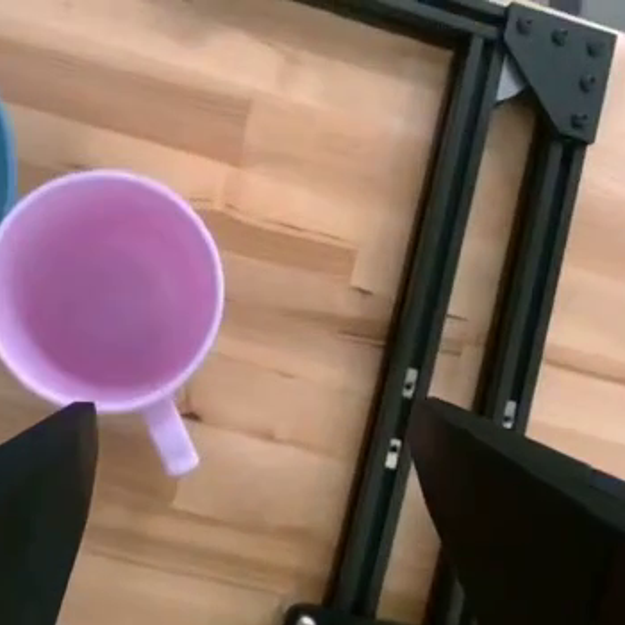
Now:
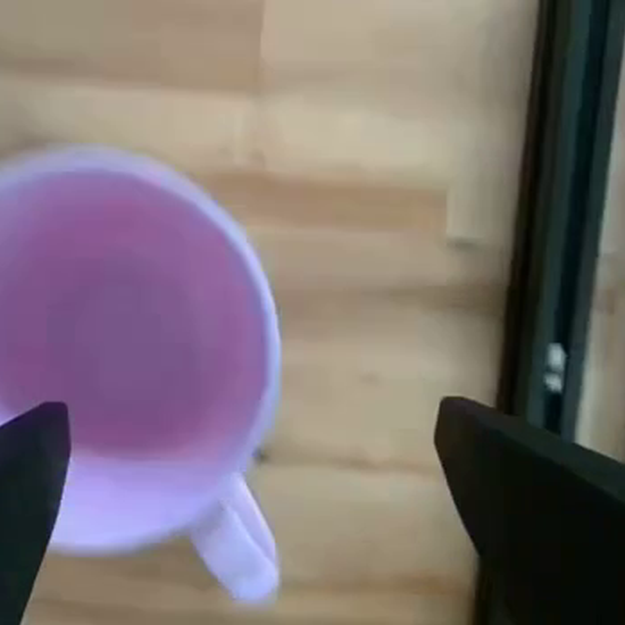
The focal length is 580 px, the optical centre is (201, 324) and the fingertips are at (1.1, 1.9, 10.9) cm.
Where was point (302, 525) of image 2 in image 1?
[218, 474]
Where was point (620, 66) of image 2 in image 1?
[474, 190]
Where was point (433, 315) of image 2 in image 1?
[336, 337]
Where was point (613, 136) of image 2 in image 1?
[466, 235]
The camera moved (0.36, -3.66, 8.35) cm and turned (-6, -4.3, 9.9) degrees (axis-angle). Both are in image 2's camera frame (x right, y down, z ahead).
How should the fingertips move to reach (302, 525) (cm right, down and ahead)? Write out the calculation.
Same point in image 1: (218, 474)
Lens distortion: small
Without the rotation = (218, 474) rotated by (6, 4.3, -9.9) degrees = (281, 403)
Parallax in y = 403 - 525 = -122 px
Pixels from centre = 403 - 324 = 79 px
Depth = (focal length · move down - pixels from centre · move ahead) / parallax = (580 · (-3.66) - 79 · 8.35) / (-122) = (-2122.8 - 659.65) / (-122) = -2782.45 / (-122) = 22.8 cm
Right of the camera = (x - centre x) · depth / focal length = (302 - 201) · 22.8 / 580 = 4.0 cm
Down from the camera = (y - centre y) · depth / focal length = (525 - 324) · 22.8 / 580 = 7.9 cm
Offset = (right, down, depth) - fingertips = (4.0, 7.9, 22.8) - (1.1, 1.9, 10.9) = (2.9, 6.0, 11.9) cm
Between the fingers? no
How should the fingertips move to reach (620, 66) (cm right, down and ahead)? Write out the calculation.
Same point in image 1: (474, 190)
Lens distortion: small
Without the rotation = (474, 190) rotated by (6, 4.3, -9.9) degrees = (505, 65)
Parallax in x = 505 - 620 = -115 px
Pixels from centre = 505 - 201 = 304 px
Depth = (focal length · move right - pixels from centre · move ahead) / parallax = (580 · 0.36 - 304 · 8.35) / (-115) = (208.8 - 2538.4) / (-115) = -2329.6 / (-115) = 20.3 cm
Right of the camera ≈ 14.9 cm
Down from the camera ≈ -9.1 cm
Offset = (right, down, depth) - fingertips = (14.9, -9.1, 20.3) - (1.1, 1.9, 10.9) = (13.8, -11.0, 9.4) cm
Between the fingers? no
